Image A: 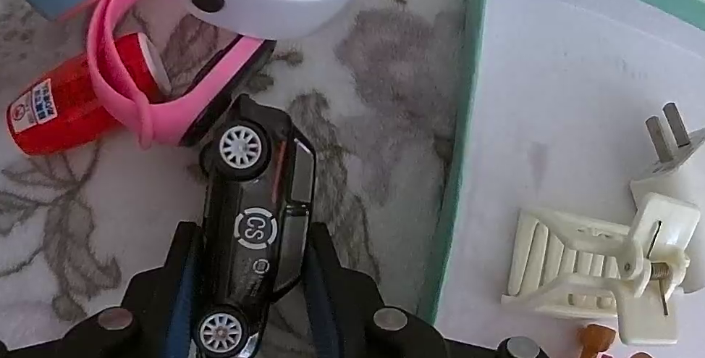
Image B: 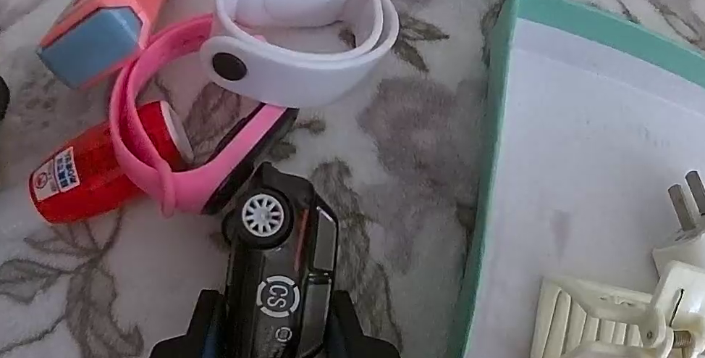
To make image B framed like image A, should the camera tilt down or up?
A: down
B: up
A

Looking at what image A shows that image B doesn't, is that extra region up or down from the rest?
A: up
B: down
B

